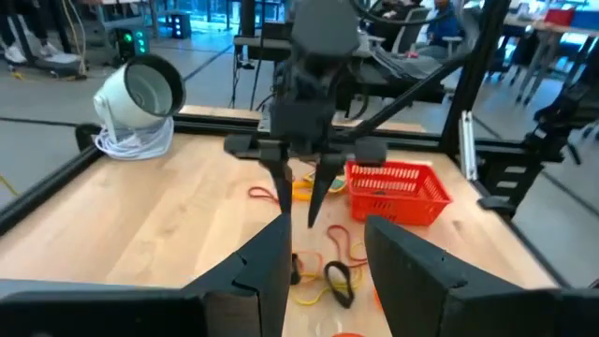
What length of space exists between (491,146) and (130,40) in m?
4.862

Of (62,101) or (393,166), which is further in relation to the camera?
(62,101)

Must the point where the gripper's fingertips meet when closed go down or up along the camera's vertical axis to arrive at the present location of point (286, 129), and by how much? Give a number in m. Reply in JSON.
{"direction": "up", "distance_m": 0.060}

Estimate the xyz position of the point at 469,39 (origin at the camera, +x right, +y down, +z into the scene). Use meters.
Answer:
(0.329, -0.259, 0.589)

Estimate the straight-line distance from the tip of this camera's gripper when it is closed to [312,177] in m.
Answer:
0.454

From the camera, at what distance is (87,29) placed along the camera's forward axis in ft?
12.759

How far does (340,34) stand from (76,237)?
1.367 feet

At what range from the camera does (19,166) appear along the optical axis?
203.3 cm

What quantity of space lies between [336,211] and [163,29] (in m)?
5.538

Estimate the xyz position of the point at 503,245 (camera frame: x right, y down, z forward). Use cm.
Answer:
(29.9, 11.0, 44.6)

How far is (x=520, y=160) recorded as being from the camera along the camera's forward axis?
0.706 metres

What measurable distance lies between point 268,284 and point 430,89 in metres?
0.660

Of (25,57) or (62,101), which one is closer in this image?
(62,101)

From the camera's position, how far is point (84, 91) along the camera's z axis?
10.875 feet

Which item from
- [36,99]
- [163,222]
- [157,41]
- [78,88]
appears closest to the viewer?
[163,222]

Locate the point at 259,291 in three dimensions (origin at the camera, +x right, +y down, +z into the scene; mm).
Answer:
(-8, 23, 58)

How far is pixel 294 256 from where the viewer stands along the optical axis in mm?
398

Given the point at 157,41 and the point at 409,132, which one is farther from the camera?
the point at 157,41

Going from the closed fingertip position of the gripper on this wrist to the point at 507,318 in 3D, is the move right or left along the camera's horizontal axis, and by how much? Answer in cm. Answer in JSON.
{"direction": "right", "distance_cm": 1.9}

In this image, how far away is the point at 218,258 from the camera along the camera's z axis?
15.22 inches

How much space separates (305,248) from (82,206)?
341 mm

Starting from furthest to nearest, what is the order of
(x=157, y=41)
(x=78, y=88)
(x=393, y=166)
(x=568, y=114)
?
(x=157, y=41) > (x=78, y=88) > (x=568, y=114) > (x=393, y=166)

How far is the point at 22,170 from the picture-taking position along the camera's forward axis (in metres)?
1.986

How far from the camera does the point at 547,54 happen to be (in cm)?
347.9

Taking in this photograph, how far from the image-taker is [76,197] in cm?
46.9

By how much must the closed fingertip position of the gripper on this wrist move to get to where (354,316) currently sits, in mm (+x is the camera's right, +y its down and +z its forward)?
(47, 140, 220)

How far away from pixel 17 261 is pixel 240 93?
101.8cm
